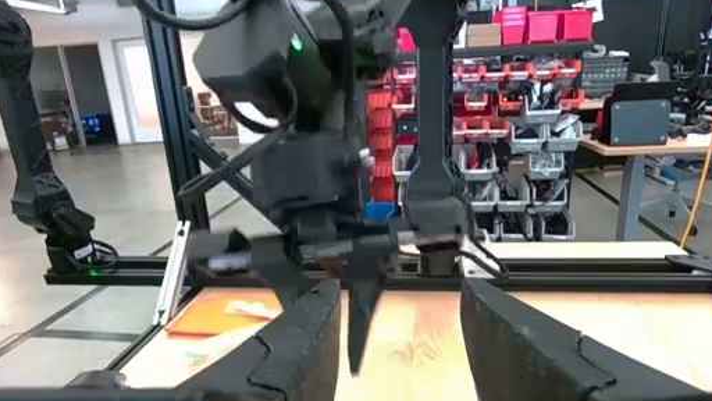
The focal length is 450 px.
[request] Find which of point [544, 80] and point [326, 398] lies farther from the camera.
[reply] Point [544, 80] lies farther out.
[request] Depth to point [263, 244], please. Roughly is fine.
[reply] Roughly 291 millimeters.
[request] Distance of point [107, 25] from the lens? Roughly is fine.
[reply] About 4745 millimeters.
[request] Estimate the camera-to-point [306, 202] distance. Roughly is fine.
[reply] That's 264 millimeters.
